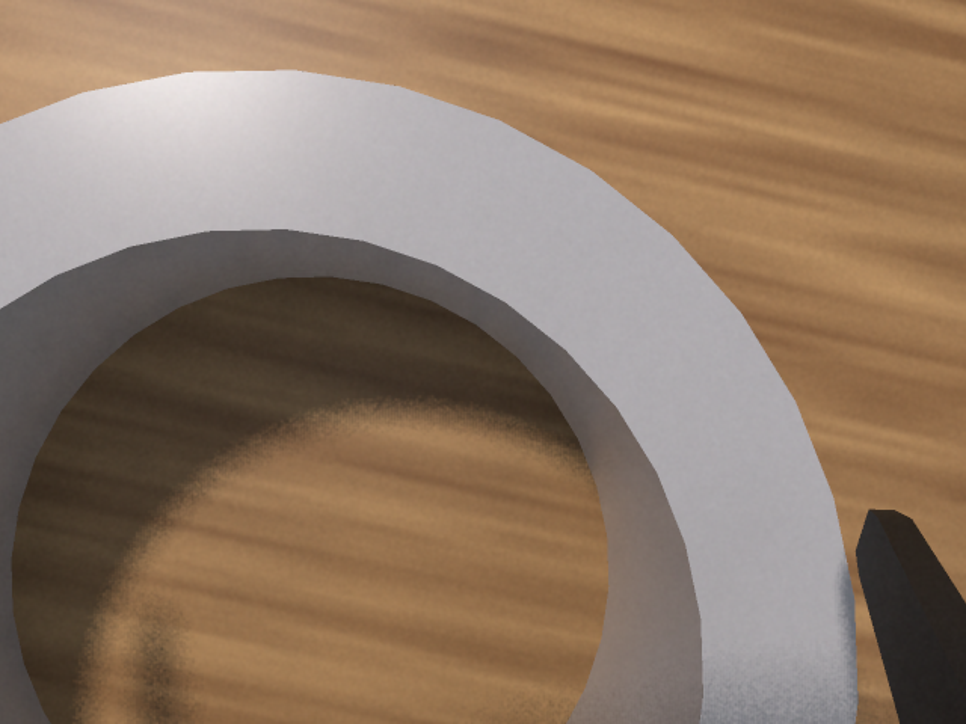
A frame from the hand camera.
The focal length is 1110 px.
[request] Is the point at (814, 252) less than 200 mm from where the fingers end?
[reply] yes
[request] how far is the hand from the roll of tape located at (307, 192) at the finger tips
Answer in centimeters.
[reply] 2.9 cm
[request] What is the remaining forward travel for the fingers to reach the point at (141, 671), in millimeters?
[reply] 30 mm
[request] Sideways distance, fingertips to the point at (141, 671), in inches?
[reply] left: 1.3 in
